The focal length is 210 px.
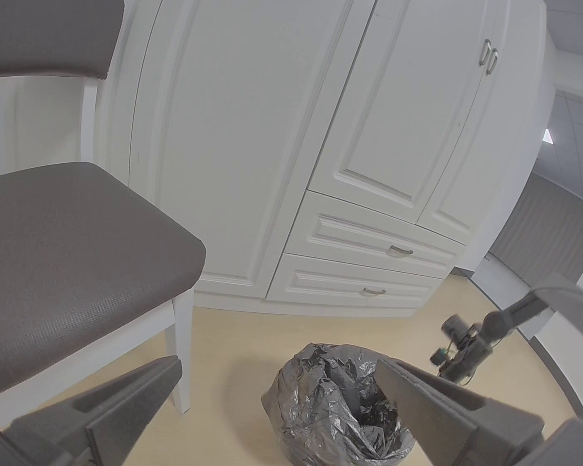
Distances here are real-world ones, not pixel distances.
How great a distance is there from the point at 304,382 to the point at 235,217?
14.89 inches

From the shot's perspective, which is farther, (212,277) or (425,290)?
(425,290)

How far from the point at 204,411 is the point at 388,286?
72.9cm

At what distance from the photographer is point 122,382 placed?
0.169 feet

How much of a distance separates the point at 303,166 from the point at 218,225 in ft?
0.795

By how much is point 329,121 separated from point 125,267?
458mm

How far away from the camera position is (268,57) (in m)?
0.352

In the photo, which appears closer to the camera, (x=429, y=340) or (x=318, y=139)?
(x=318, y=139)

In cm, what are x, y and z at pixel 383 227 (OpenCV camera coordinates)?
(27.3, -2.1, 61.8)

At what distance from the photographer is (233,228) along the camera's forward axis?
513 millimetres

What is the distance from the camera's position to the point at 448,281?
64.39 inches

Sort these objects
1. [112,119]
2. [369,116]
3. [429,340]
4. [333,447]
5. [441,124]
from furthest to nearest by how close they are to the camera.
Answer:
[429,340] > [441,124] > [369,116] > [112,119] > [333,447]

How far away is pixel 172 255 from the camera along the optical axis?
6.44 inches

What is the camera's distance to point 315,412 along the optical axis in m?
0.242

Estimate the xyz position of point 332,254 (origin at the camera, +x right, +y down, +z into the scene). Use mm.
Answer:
(123, 63, 627)

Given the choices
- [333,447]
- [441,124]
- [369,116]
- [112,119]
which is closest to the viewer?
[333,447]

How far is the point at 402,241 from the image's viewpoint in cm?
66.9

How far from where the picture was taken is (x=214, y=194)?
0.462m

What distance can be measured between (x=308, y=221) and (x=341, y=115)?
26.4cm

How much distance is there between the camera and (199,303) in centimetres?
61.5

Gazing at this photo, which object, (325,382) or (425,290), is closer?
(325,382)

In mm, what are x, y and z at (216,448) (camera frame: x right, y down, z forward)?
(-151, 445, 296)

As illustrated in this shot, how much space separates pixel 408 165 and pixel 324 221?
278 mm
